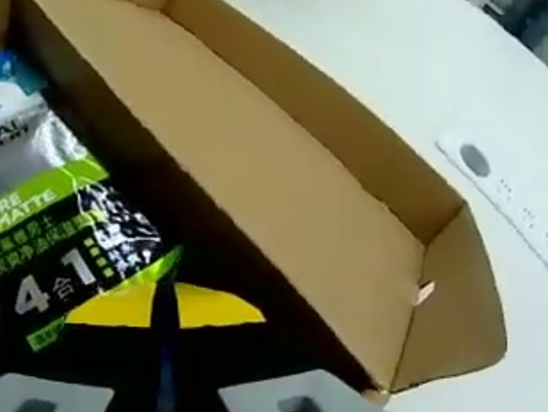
Checking: how far is pixel (114, 79) from my camera right now?
Options: 26.0 centimeters | 48.5 centimeters | 14.0 centimeters | 90.2 centimeters
=> 14.0 centimeters
What is the true 3D distance from pixel (149, 107) to pixel (250, 315)?
Options: 18.5 centimeters | 9.3 centimeters
=> 9.3 centimeters
Camera-to-pixel (250, 315) range?
Options: 19.0 centimeters | 9.6 centimeters
=> 9.6 centimeters
Tell me the distance between the camera and pixel (0, 164).
Options: 29.2 centimeters | 14.0 centimeters
=> 14.0 centimeters
Distance between pixel (0, 164) and pixel (62, 306) please
Options: 8.0 centimeters | 2.1 centimeters | 4.1 centimeters
=> 8.0 centimeters
Can you measure pixel (325, 38) to pixel (114, 79)?
Options: 30.3 centimeters | 19.9 centimeters
=> 30.3 centimeters
